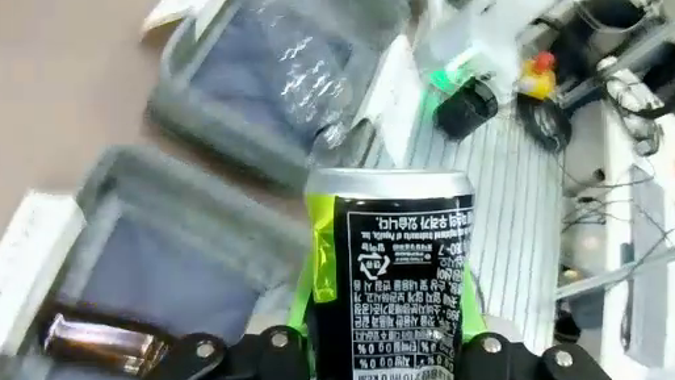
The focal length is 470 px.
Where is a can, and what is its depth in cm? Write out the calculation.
Position in the image: (391, 230)
Edges: (311, 307), (461, 307)
Span in pixels = 461 - 311 = 150 px
Actual span ≈ 4.0 cm
Depth = focal length · actual span / span in pixels = 470 · 4.0 / 150 = 12.5 cm
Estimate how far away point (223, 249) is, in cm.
47.2
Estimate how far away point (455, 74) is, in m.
0.72
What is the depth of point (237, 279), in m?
0.47
